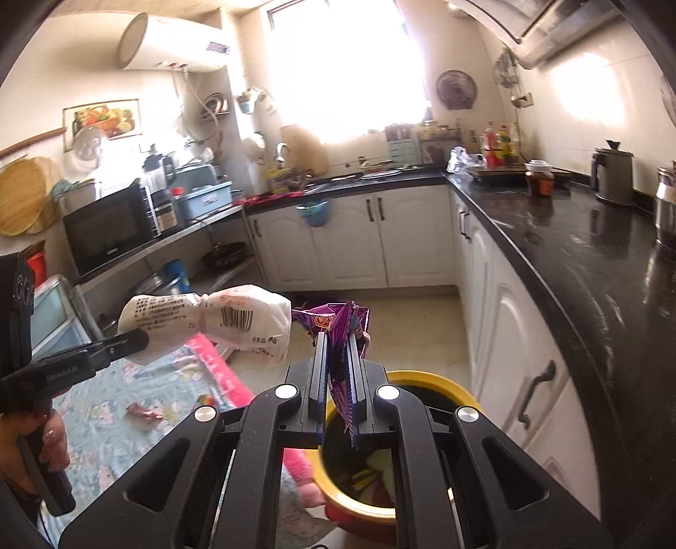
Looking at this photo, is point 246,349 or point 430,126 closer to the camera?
point 246,349

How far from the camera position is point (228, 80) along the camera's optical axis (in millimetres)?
1455

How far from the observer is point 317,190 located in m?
1.484

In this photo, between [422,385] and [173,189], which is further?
[173,189]

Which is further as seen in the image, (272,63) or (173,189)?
(272,63)

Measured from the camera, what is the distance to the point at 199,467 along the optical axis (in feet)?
0.142

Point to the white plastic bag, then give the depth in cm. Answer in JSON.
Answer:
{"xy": [220, 323], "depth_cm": 20.3}

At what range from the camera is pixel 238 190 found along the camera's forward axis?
65.68 inches

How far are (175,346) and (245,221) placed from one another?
156.8cm

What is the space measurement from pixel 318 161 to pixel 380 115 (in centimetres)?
59.8

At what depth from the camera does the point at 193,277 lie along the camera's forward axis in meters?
1.542

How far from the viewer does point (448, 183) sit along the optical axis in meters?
1.189

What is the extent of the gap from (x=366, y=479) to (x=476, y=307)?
2.105 feet

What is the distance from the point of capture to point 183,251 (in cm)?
154.4

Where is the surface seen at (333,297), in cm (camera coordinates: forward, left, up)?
(175.5, 1.7, -13.3)

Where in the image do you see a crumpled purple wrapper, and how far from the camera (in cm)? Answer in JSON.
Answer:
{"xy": [338, 325], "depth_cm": 11.5}

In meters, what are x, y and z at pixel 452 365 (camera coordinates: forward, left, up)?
(1.026, -0.519, -0.390)

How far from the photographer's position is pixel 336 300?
1.757 m

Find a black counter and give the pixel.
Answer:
(592, 262)

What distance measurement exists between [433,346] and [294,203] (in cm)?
111.1
